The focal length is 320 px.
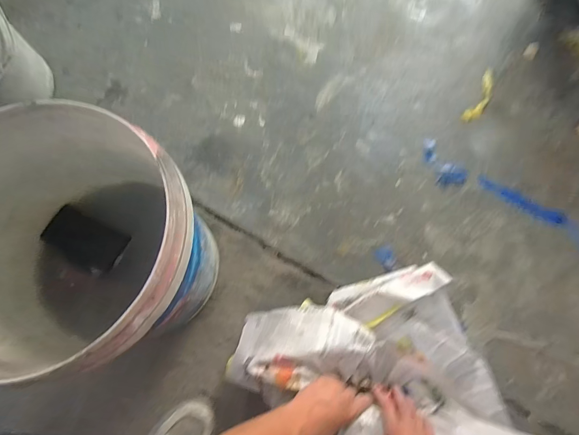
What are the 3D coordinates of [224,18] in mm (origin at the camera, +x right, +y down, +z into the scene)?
(-176, -537, 847)

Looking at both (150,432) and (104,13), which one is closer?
(150,432)

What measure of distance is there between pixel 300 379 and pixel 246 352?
0.364 ft

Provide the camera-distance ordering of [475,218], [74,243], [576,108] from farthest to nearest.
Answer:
[576,108] > [475,218] > [74,243]

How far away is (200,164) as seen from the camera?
72.4 cm

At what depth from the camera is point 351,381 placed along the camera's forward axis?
1.900 feet

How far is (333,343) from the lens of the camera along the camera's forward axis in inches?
21.87

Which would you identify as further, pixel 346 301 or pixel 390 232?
pixel 390 232

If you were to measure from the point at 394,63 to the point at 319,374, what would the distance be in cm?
78.1

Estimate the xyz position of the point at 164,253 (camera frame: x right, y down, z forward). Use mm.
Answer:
(-129, 37, 322)

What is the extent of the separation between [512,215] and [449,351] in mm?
355

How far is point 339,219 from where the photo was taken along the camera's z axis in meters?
0.71

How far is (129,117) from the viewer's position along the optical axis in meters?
0.75

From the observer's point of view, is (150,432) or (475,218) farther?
(475,218)

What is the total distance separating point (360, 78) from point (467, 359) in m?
0.69

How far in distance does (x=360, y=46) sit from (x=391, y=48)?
3.40 inches

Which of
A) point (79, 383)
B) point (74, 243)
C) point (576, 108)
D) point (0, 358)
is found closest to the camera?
point (0, 358)

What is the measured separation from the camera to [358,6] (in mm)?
895

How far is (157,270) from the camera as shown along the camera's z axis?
31.7cm

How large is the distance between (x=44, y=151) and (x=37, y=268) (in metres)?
0.18

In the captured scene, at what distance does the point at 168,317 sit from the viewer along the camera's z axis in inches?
17.86

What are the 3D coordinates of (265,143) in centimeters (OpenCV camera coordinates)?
(-5.9, -17.9, 75.7)

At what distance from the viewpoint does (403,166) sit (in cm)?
75.2
